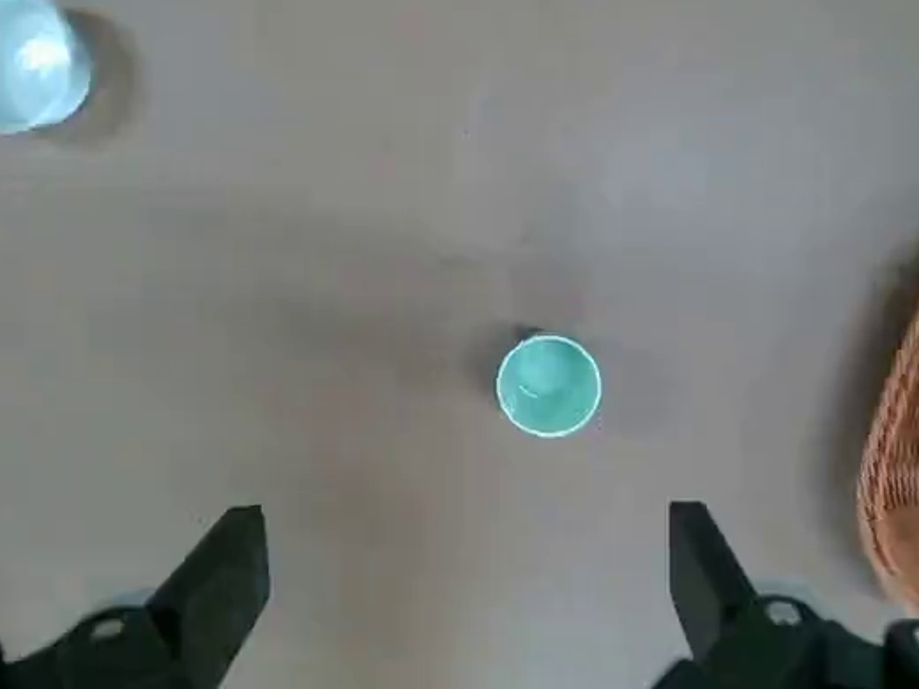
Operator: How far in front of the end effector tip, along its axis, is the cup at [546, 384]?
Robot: about 41.9 cm
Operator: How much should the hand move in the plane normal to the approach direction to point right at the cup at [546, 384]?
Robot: 3.7 cm to the right and 9.4 cm down
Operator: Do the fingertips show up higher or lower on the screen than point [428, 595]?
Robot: higher
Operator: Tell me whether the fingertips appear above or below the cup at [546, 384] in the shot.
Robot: below
